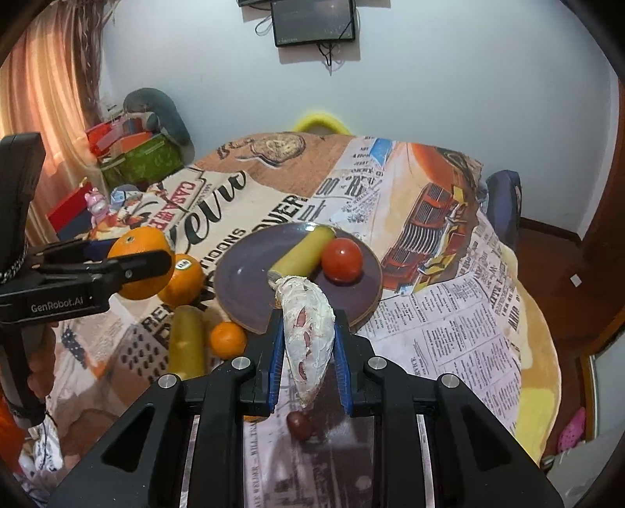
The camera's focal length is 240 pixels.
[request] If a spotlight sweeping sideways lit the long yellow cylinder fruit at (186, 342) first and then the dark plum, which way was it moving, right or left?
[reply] Right.
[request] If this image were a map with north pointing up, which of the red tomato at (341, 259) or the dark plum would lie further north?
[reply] The red tomato.
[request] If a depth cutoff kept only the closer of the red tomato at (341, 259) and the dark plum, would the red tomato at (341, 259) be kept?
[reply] No.
